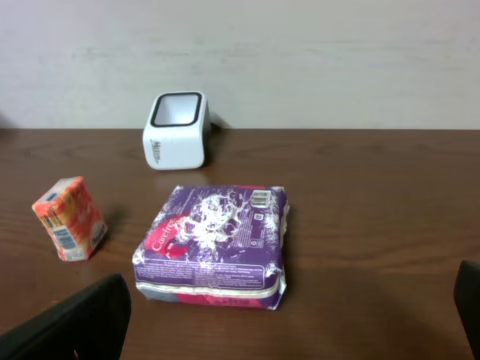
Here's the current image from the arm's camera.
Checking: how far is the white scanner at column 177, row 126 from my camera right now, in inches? It's about 18.3in away.
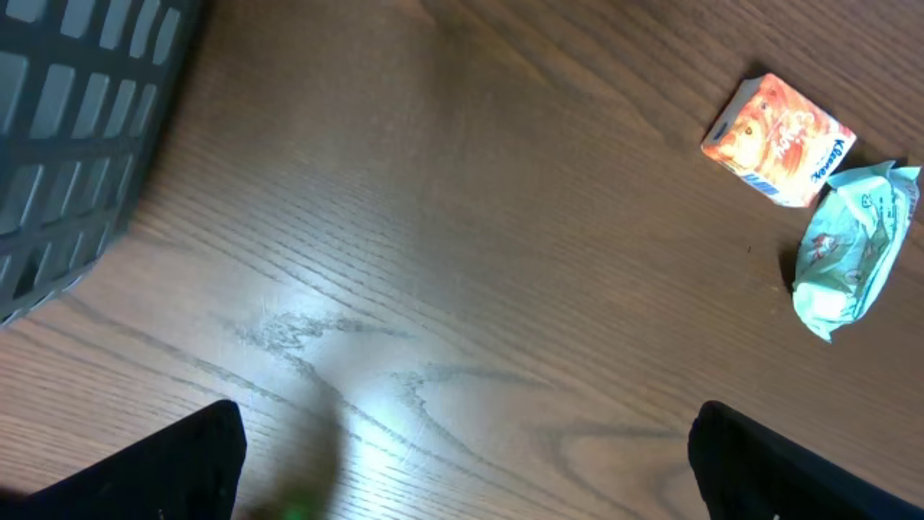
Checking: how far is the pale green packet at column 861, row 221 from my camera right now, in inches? It's about 11.9in away.
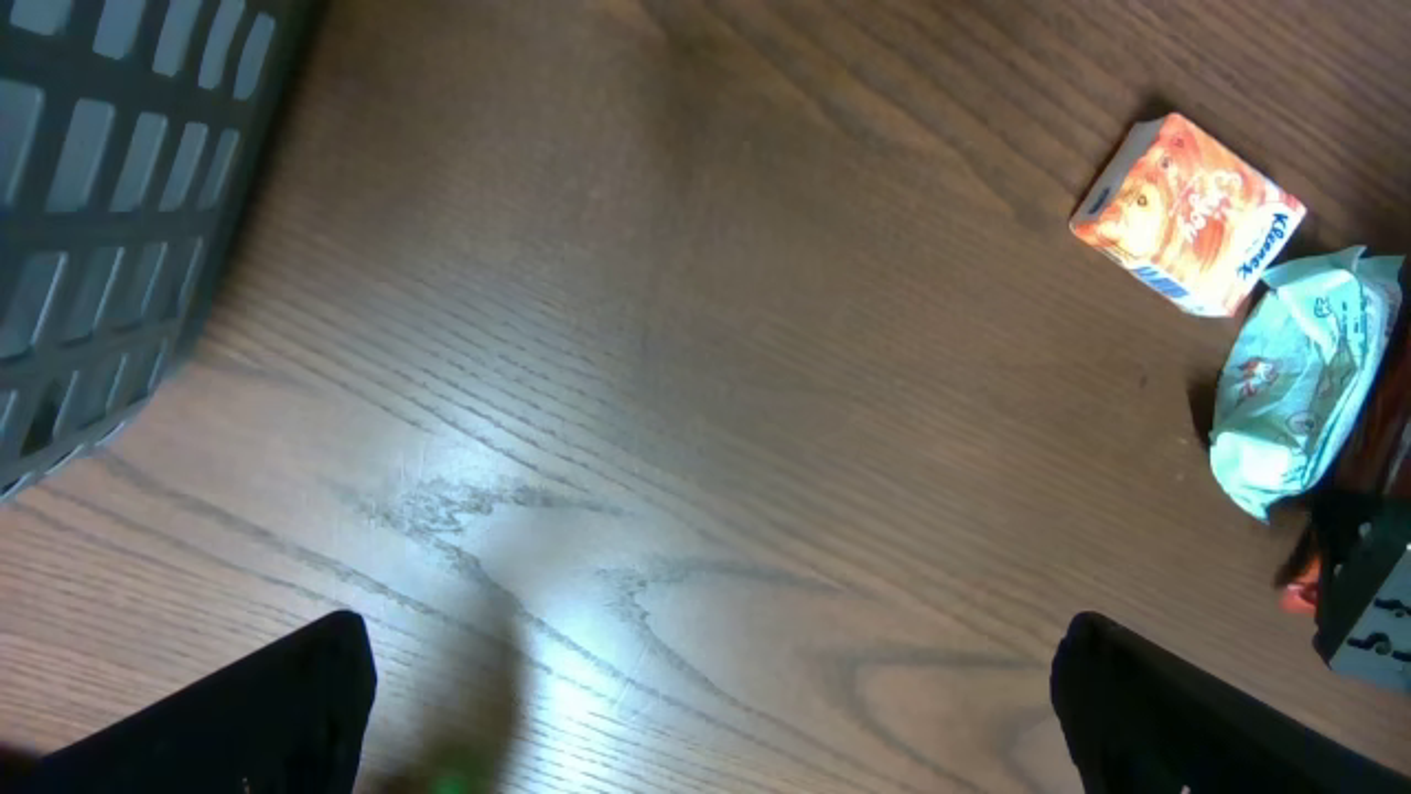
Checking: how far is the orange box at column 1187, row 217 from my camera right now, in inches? It's about 11.0in away.
